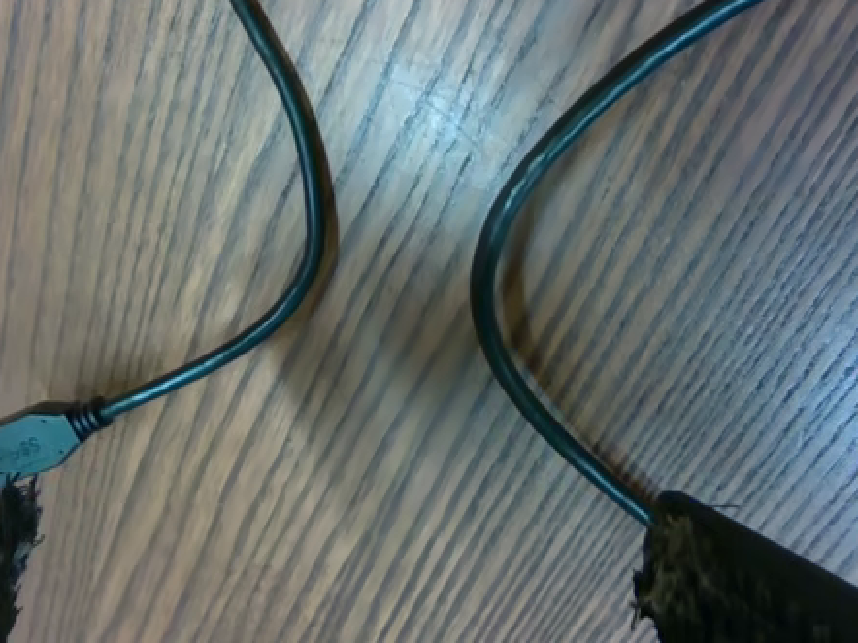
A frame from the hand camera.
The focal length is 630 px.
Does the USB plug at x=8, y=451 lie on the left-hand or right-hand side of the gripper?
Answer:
Left.
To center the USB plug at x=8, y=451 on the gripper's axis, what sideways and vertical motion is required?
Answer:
Left by 3.3 in, then down by 1.2 in.
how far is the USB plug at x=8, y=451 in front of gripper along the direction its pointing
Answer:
Approx. 2.1 in.
